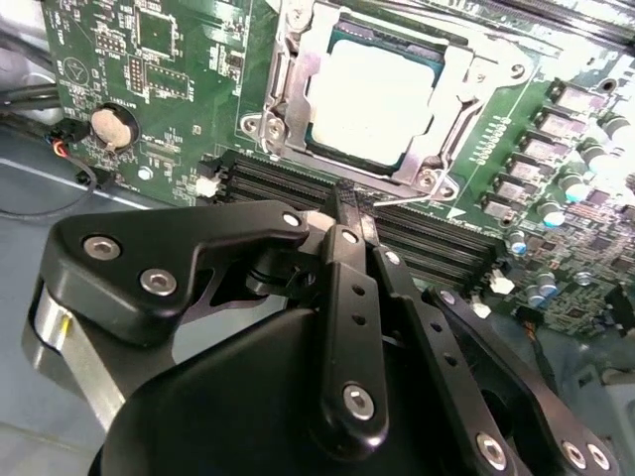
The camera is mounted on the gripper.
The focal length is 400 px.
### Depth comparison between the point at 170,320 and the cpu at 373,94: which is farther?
The cpu at 373,94

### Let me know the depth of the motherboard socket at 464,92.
Approximately 5.8 inches

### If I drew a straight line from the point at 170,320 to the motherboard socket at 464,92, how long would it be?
Approximately 5.2 inches

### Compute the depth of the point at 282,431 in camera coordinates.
Approximately 2.4 inches

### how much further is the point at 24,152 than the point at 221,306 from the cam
Approximately 4.7 inches

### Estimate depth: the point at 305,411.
Approximately 2.6 inches

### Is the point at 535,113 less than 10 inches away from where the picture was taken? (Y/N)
Y

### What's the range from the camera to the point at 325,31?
Approximately 5.6 inches

